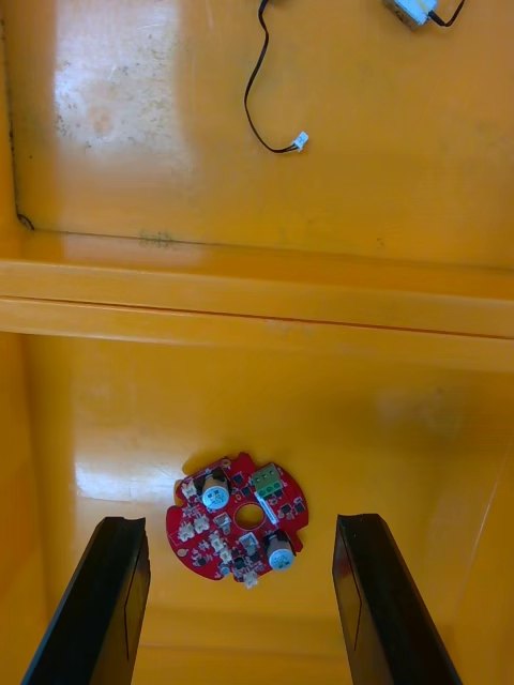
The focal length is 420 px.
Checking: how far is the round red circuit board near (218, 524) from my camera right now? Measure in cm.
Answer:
Approximately 26.8 centimeters
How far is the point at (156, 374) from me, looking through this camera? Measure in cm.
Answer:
Approximately 25.0 centimeters
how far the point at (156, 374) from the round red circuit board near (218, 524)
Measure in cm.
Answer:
Approximately 10.6 centimeters
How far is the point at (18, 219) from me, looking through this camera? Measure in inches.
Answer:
Approximately 8.8 inches
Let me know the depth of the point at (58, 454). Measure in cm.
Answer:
Approximately 27.0 centimeters
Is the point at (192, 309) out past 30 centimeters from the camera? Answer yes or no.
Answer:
No
